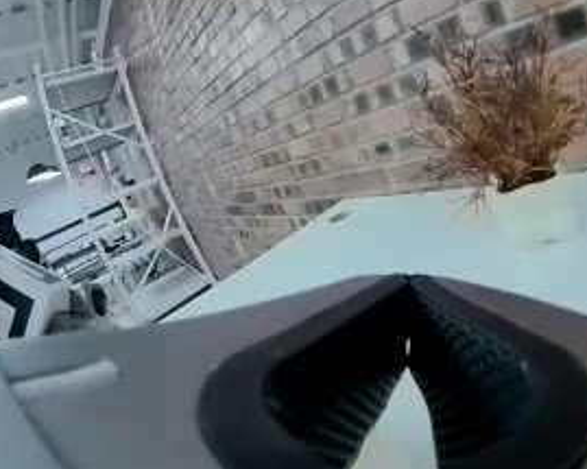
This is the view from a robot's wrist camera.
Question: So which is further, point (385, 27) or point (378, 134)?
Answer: point (378, 134)

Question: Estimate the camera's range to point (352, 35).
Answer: 58 centimetres

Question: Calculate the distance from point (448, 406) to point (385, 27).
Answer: 61 centimetres

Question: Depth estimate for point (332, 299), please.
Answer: 10 centimetres

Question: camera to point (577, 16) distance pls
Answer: 25 centimetres

